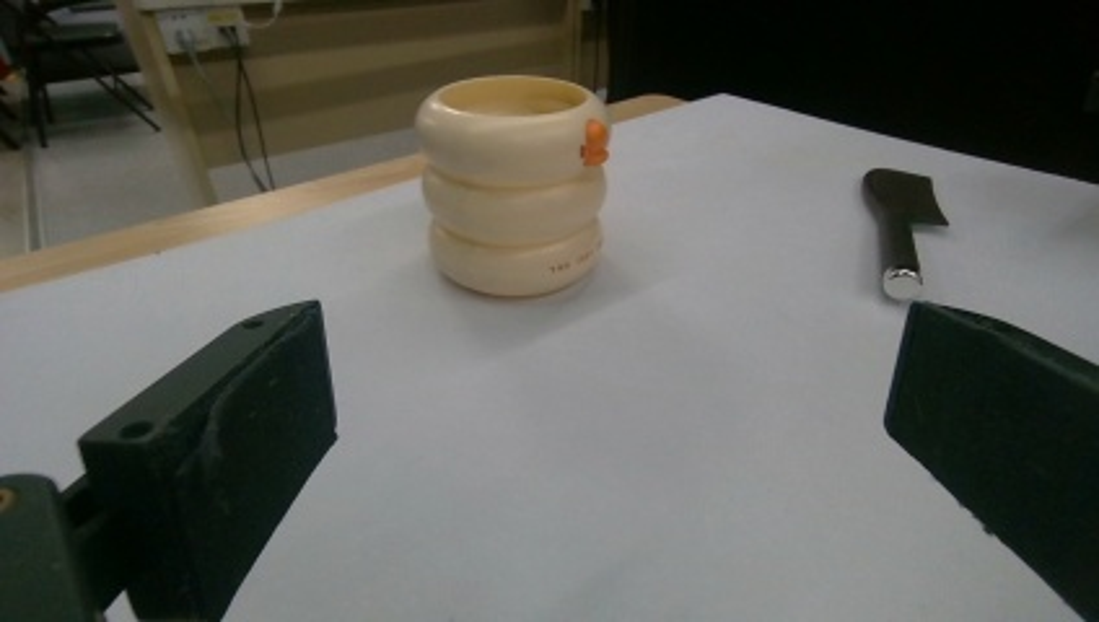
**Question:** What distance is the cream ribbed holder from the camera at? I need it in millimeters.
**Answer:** around 262 mm

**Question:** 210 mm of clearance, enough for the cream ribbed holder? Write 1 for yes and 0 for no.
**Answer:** 1

